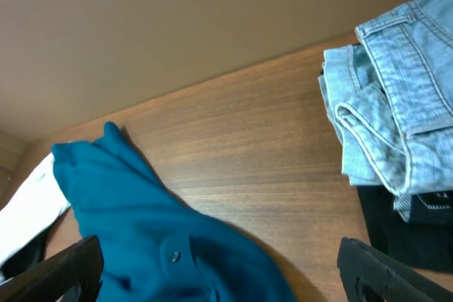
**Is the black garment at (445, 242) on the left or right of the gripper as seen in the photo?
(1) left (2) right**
2

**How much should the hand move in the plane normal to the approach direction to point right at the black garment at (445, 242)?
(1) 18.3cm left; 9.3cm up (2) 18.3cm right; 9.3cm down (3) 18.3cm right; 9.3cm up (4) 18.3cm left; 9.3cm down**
2

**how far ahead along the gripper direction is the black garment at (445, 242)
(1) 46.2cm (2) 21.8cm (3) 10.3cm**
3

